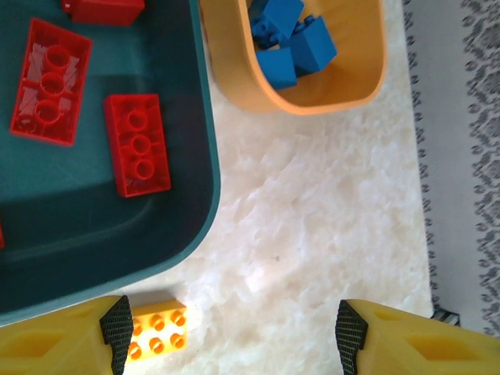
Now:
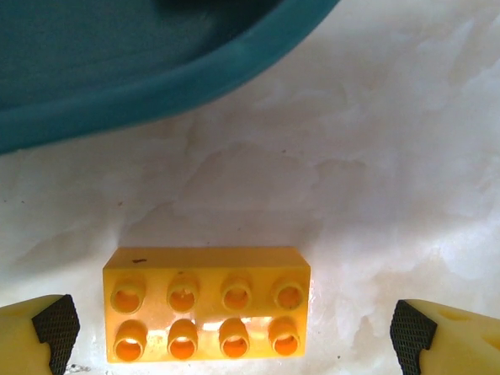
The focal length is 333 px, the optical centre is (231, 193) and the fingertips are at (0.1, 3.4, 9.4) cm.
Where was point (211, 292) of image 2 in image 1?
[147, 325]
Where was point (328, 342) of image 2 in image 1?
[193, 343]
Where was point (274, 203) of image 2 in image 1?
[167, 280]
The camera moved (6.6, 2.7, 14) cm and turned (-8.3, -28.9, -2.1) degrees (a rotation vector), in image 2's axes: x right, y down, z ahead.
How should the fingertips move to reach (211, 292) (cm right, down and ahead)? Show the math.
In image 1: (147, 325)
Lens distortion: small
With the camera's turn undone = (147, 325) rotated by (8.3, 28.9, 2.1) degrees = (315, 271)
Shift in x = 315 − 211 = 104 px
Pixels from centre = 315 − 231 = 84 px
Depth = (focal length × move right − pixels from centre × move ahead) / shift = (333 × 6.6 − 84 × 14) / 104 = (2197.8 − 1176) / 104 = 1021.8 / 104 = 9.8 cm
Right of the camera = (x − centre x) × depth / focal length = (211 − 231) × 9.8 / 333 = -0.6 cm
Down from the camera = (y − centre y) × depth / focal length = (292 − 193) × 9.8 / 333 = 2.9 cm
From the fingertips = (right, down, depth) − fingertips = (-0.6, 2.9, 9.8) − (0.1, 3.4, 9.4) = (-0.7, -0.5, 0.4) cm
Would the fingertips close on that exact spot? maybe
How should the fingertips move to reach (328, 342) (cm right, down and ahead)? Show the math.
In image 1: (193, 343)
Lens distortion: small
With the camera's turn undone = (193, 343) rotated by (8.3, 28.9, 2.1) degrees = (361, 297)
Shift in y = 297 − 342 = -45 px
Pixels from centre = 297 − 193 = 104 px
Depth = (focal length × move down − pixels from centre × move ahead) / shift = (333 × 2.7 − 104 × 14) / (-45) = (899.1 − 1456) / (-45) = -556.9 / (-45) = 12.4 cm
Right of the camera = (x − centre x) × depth / focal length = (328 − 231) × 12.4 / 333 = 3.6 cm
Down from the camera = (y − centre y) × depth / focal length = (342 − 193) × 12.4 / 333 = 5.5 cm
From the fingertips = (right, down, depth) − fingertips = (3.6, 5.5, 12.4) − (0.1, 3.4, 9.4) = (3.5, 2.1, 3.0) cm
Would the fingertips close on that exact spot? no
